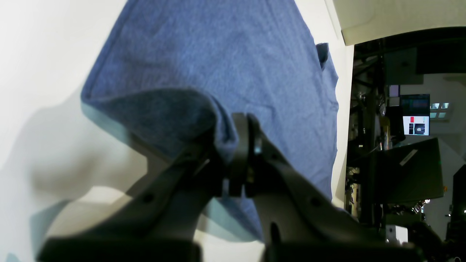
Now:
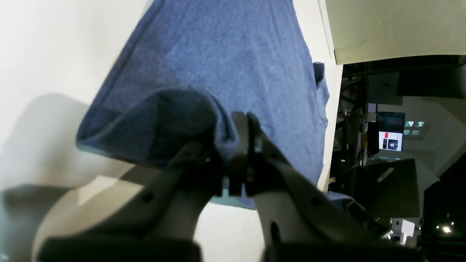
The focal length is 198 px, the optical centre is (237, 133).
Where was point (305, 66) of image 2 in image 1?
[307, 48]
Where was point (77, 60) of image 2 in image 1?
[69, 40]
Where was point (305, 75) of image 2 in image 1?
[308, 57]
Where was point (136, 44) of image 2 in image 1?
[123, 25]
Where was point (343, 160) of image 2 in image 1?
[360, 145]
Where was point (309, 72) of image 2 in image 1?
[312, 53]
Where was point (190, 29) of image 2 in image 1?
[177, 11]
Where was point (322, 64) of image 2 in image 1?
[326, 44]
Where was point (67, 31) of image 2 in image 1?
[58, 14]
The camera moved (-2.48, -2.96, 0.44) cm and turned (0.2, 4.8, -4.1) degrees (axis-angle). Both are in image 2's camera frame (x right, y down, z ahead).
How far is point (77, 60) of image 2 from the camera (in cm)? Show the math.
In image 1: (69, 40)
Lens distortion: small
Without the rotation = (69, 40) rotated by (-0.2, -4.8, 4.1) degrees = (46, 20)
Parallax in y = 20 - 60 = -40 px
Pixels from centre = 20 - 133 = -113 px
Depth = (focal length * move down - pixels from centre * move ahead) / parallax = (198 * (-2.96) - (-113) * 0.44) / (-40) = (-586.08 - (-49.72)) / (-40) = -536.36 / (-40) = 13.4 cm
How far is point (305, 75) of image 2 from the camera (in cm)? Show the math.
In image 1: (308, 57)
Lens distortion: small
Without the rotation = (308, 57) rotated by (-0.2, -4.8, 4.1) degrees = (295, 64)
Parallax in y = 64 - 75 = -11 px
Pixels from centre = 64 - 133 = -69 px
Depth = (focal length * move down - pixels from centre * move ahead) / parallax = (198 * (-2.96) - (-69) * 0.44) / (-11) = (-586.08 - (-30.36)) / (-11) = -555.72 / (-11) = 50.5 cm
